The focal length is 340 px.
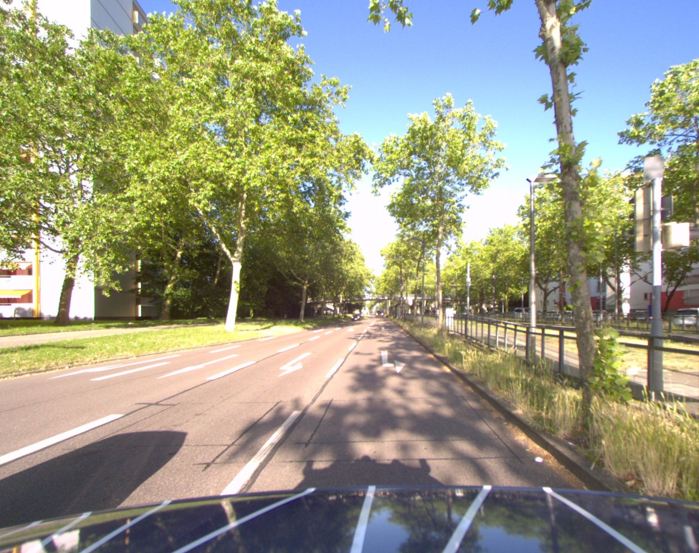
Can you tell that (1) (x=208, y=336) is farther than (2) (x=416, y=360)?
Yes

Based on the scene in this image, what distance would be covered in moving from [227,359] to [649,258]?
12956 millimetres

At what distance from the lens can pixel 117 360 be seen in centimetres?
1269

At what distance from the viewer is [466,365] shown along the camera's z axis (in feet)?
24.5

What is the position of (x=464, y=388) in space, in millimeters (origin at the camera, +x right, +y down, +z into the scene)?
(2346, 2298, 6639)

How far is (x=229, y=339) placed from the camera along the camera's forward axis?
19.5 m

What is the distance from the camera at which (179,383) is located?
28.8 ft

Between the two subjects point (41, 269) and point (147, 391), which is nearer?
point (147, 391)

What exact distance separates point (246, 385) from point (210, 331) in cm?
1502

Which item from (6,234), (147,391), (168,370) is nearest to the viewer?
(147,391)

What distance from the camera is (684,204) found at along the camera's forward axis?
19.5 m

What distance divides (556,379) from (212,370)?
31.0 ft

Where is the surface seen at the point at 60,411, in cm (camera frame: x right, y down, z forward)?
(-547, 256, 659)

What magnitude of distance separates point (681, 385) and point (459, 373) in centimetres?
425

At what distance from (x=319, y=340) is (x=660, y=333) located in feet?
57.2

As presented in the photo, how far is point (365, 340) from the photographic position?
63.8 ft

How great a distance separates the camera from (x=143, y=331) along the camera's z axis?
2088 cm

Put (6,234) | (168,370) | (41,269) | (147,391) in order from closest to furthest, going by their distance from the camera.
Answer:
(147,391) < (168,370) < (6,234) < (41,269)

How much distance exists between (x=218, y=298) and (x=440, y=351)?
3303 centimetres

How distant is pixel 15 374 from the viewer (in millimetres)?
9764

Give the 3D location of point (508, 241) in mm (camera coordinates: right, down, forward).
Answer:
(18648, -4001, 39405)

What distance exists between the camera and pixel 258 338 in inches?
860

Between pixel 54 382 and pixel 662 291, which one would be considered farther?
pixel 54 382
